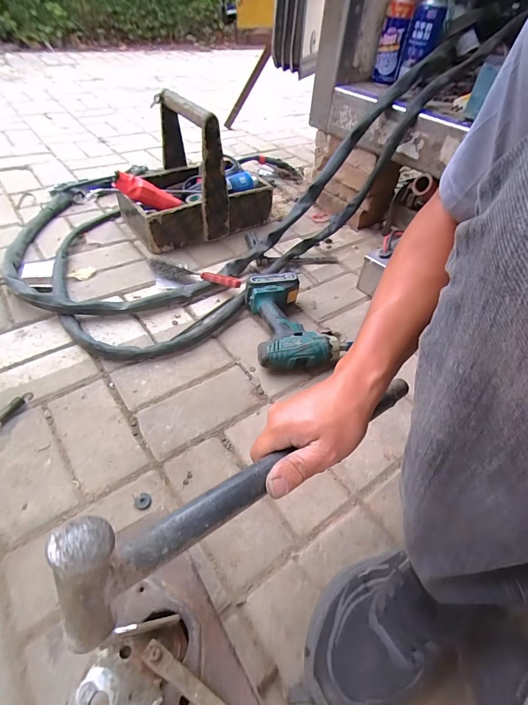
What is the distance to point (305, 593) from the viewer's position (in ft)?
1.358

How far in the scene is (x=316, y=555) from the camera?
444mm

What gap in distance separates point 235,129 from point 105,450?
4.850 ft

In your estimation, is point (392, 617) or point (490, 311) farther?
point (392, 617)

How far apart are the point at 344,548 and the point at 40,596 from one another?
1.148 feet

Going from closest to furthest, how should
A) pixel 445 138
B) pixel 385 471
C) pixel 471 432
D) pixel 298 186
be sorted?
pixel 471 432 < pixel 385 471 < pixel 445 138 < pixel 298 186

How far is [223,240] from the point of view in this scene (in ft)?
3.047

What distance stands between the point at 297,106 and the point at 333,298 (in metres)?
1.421

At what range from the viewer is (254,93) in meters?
1.447

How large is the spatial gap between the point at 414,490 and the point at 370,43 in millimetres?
1043

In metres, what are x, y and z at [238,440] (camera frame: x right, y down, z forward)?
(-0.038, 0.133, 0.547)

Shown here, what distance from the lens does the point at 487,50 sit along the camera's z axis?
0.807 m

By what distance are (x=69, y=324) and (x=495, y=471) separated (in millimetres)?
677

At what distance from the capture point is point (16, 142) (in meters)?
1.252

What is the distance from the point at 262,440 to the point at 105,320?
19.90 inches

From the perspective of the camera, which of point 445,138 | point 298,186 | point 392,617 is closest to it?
point 392,617

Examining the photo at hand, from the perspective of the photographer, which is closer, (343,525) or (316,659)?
(316,659)

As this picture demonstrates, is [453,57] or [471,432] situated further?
[453,57]

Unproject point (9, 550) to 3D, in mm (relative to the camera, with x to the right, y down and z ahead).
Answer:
(-300, 233, 427)

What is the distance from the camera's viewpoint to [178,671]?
237mm

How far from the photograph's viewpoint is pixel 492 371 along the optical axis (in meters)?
0.163

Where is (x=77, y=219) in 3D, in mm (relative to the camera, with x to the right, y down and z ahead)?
(-491, -350, 953)

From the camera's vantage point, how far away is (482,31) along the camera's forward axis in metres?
0.879
